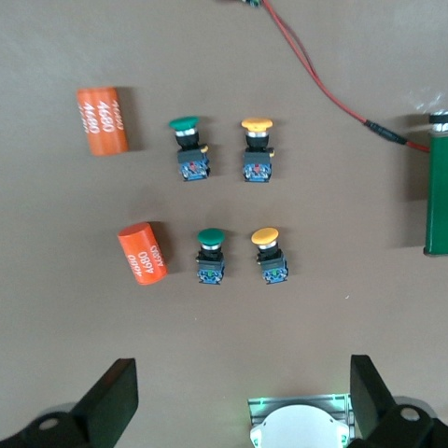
If a scanner swept across the photo starting from its right edge, which would it reach first, the yellow-capped button at 267,235 or the orange cylinder at 99,103?
the yellow-capped button
Setting something down next to the yellow-capped button at 267,235 but not between the orange cylinder at 99,103 and the yellow-capped button at 267,235, which side of the yellow-capped button at 267,235 should it go, left or right?
right
If you index the photo as a matrix with rows counted from the top, does the yellow-capped button at 267,235 sit in an earlier row than the orange cylinder at 99,103?
no
If the picture were flipped upside down, would the green-capped button at 211,237 be above the orange cylinder at 99,103?
yes
